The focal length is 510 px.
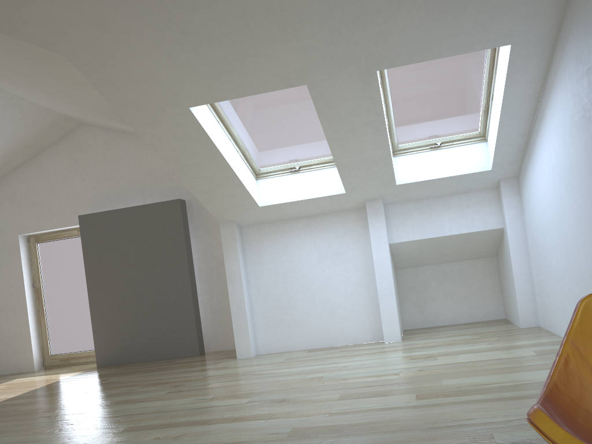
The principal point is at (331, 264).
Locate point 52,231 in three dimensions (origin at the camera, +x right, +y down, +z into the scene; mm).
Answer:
(-4422, -524, 8143)

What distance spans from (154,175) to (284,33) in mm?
4552

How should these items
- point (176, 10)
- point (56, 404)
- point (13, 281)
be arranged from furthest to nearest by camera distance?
point (13, 281)
point (56, 404)
point (176, 10)

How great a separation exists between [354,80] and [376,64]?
0.23 meters

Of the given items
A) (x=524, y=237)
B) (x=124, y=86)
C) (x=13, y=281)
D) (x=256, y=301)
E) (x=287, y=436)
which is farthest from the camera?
(x=13, y=281)

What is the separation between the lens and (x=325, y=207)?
20.5ft

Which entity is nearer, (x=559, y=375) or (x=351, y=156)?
(x=559, y=375)

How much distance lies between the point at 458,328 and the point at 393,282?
1.08 meters

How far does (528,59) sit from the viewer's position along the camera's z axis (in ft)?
13.6

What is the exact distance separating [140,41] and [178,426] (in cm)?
277

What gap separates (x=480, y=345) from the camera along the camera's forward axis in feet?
16.7

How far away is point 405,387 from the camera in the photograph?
12.4 feet

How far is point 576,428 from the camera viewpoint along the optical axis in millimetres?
1455

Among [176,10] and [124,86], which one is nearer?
[176,10]

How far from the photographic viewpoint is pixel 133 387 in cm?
534

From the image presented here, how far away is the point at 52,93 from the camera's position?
571 centimetres

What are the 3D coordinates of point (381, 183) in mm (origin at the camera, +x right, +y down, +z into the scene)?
(569, -916, 5803)

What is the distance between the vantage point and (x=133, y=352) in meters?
7.40

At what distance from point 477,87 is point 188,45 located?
2749 mm

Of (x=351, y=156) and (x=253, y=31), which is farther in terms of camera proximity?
(x=351, y=156)

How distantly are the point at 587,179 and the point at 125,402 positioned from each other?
424 cm

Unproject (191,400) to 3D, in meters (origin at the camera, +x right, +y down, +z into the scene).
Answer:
(-1.17, 1.14, 4.30)

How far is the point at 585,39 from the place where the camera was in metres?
3.43
